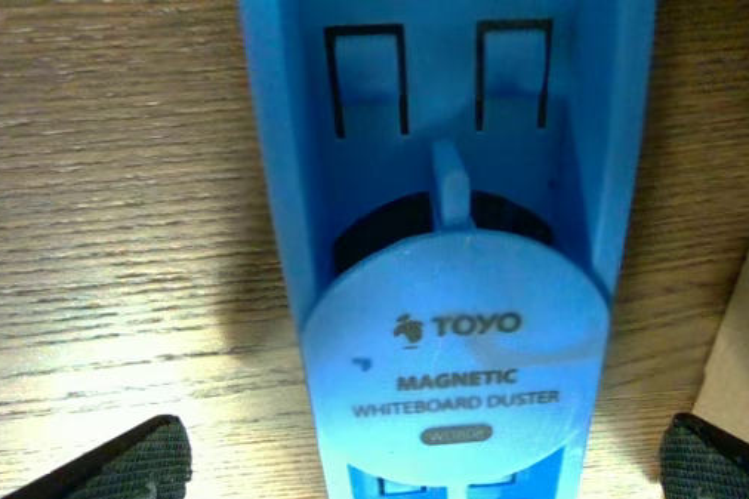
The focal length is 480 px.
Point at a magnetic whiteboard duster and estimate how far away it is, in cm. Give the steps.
Position in the image: (459, 341)
Opposite edges: (283, 266), (617, 266)
Apparent size = 617 - 283 = 334 px
Actual size: about 5.3 cm
Depth = focal length * actual size / apparent size = 480 * 5.3 / 334 = 7.6 cm
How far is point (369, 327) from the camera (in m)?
0.076
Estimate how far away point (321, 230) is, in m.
0.081
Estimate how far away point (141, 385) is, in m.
0.112
